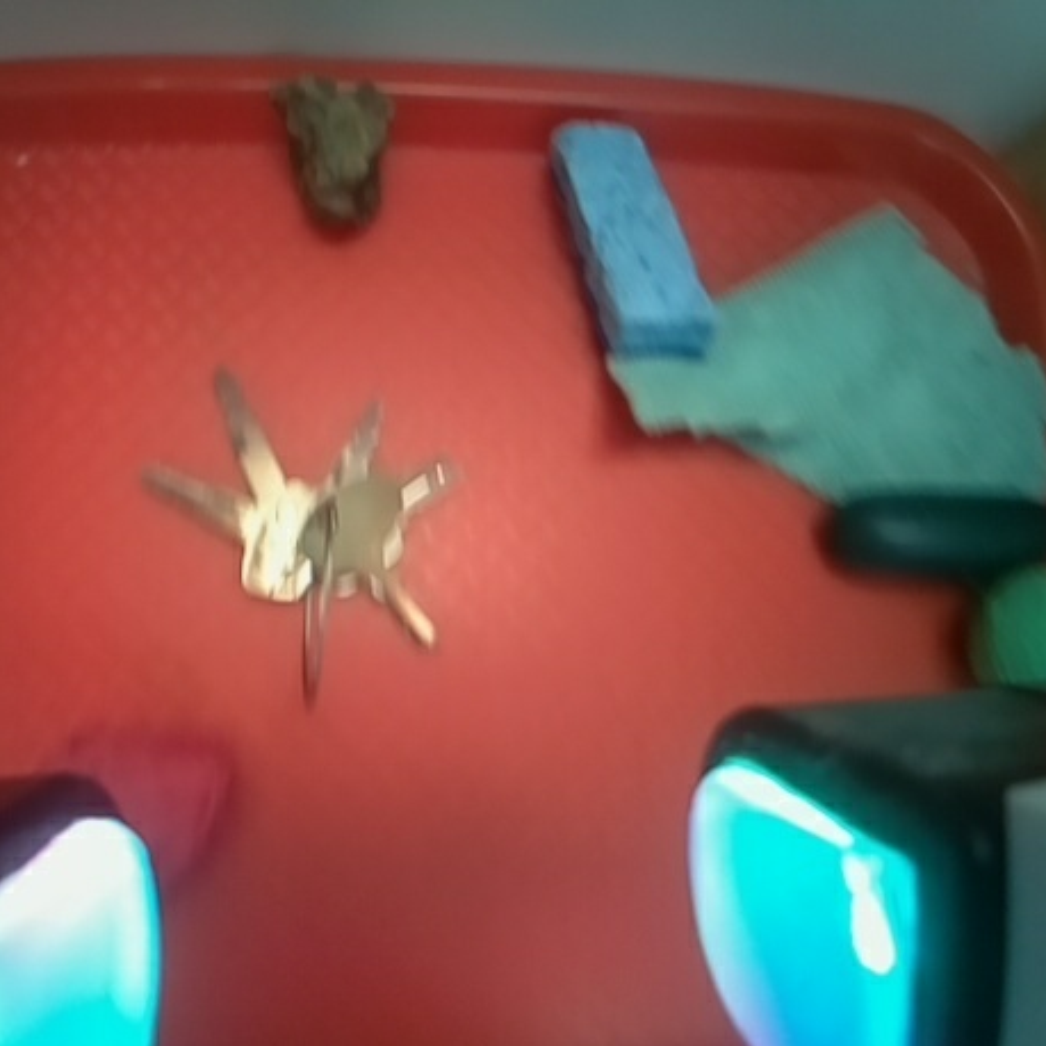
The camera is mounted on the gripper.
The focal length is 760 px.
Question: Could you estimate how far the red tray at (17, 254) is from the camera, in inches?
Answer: 8.3 inches

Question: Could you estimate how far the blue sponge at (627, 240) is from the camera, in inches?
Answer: 8.0 inches

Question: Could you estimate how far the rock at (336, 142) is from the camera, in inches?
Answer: 8.1 inches

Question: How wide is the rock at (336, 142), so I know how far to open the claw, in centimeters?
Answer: 2.8 centimeters

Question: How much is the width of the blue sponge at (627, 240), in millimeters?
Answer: 29 millimeters

